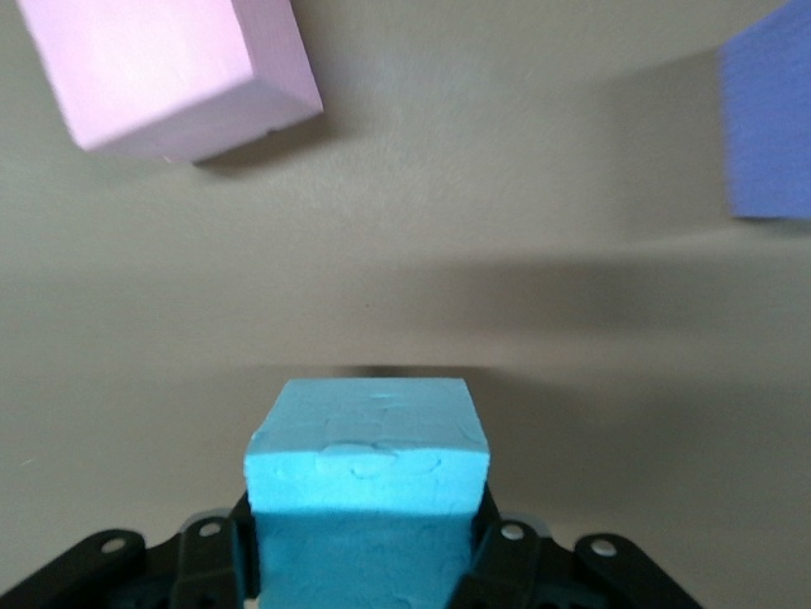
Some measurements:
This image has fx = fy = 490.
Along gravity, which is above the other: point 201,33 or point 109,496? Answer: point 201,33
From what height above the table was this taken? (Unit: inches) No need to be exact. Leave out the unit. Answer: 8
